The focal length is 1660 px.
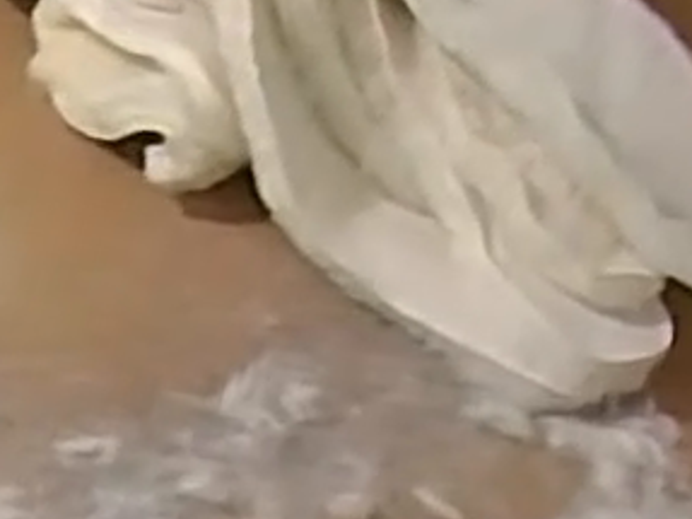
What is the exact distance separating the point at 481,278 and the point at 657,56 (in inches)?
4.79

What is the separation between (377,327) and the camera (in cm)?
64.8

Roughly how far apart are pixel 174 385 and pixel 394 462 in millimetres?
84

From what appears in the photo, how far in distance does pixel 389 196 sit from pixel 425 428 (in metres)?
0.103

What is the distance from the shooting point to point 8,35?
2.376 ft

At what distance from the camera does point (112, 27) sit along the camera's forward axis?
0.701 metres

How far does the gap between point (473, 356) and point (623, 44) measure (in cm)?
14.6

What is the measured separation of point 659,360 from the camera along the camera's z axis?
0.636m

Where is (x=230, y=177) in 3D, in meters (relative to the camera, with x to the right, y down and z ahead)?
(-0.047, -0.034, 0.681)

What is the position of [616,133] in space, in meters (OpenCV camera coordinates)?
(0.106, -0.049, 0.651)

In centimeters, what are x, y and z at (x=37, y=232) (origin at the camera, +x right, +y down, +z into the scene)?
(-11.9, -1.0, 64.6)

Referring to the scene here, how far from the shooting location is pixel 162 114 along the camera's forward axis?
650mm

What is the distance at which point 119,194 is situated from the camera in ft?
2.230

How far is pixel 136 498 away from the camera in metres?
0.565

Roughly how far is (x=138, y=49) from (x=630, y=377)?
9.44 inches

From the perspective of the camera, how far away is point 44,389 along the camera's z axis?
0.591 m

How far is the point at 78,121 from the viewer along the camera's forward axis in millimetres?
685

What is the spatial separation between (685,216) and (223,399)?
193 mm
